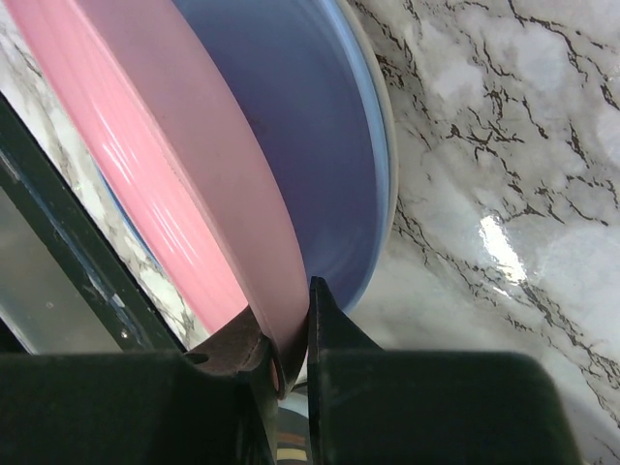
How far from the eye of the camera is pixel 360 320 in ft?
0.725

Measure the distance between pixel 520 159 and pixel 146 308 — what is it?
346mm

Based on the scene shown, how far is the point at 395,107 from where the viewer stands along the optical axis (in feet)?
0.506

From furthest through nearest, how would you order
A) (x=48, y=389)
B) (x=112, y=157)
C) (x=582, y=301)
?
(x=112, y=157) → (x=582, y=301) → (x=48, y=389)

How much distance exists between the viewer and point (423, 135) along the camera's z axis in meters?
0.153

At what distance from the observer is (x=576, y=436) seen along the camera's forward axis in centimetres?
18.0

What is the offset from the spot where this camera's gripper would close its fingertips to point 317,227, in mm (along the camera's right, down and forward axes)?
(8, -23, 43)

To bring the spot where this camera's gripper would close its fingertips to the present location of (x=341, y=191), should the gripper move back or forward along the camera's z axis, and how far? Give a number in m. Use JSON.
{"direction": "forward", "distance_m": 0.031}

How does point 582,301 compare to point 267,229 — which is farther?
point 582,301

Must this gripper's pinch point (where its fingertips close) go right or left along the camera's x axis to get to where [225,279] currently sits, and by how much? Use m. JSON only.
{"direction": "left", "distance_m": 0.038}

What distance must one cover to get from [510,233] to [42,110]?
0.349 metres

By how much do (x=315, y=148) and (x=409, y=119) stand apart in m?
0.046

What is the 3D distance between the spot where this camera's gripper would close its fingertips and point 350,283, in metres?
0.035

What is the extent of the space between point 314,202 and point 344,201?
0.017 meters

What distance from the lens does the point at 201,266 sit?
0.662 feet

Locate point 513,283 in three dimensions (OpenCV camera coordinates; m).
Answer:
(0.086, 0.021, 0.162)

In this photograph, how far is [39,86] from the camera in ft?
0.951

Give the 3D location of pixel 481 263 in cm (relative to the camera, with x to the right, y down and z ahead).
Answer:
(7.4, 1.2, 16.6)

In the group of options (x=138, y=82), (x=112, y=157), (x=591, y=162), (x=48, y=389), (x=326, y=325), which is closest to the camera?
(x=48, y=389)

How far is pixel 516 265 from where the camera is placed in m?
0.158

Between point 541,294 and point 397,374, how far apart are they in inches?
6.06

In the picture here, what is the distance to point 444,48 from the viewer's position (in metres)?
0.136

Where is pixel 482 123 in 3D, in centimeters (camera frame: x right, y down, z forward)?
(6.3, -4.1, 14.0)

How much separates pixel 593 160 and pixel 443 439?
0.136 metres

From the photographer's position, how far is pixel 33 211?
402mm

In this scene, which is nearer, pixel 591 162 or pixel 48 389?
pixel 48 389
